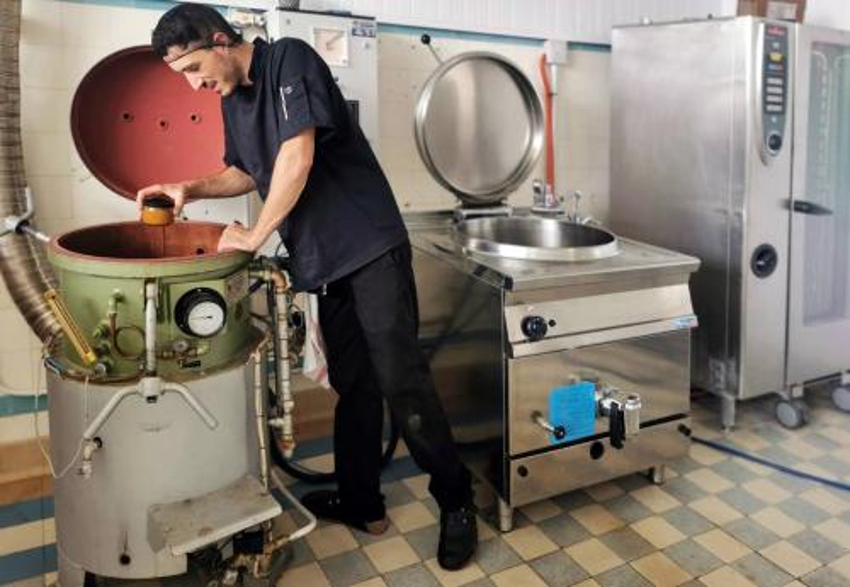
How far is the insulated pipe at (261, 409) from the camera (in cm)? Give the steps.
Endpoints: (257, 348), (265, 490)
Real size ≈ 34.0 cm
Apparent size = sqrt((265 - 257)^2 + (490 - 348)^2) = 142 px
Focal length ≈ 730 px
Depth = focal length * real size / apparent size = 730 * 34.0 / 142 = 174.8 cm
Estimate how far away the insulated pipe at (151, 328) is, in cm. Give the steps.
Endpoints: (151, 281), (149, 374)
Real size ≈ 19.2 cm
Apparent size = sqrt((151 - 149)^2 + (374 - 281)^2) = 93 px
Depth = focal length * real size / apparent size = 730 * 19.2 / 93 = 150.7 cm
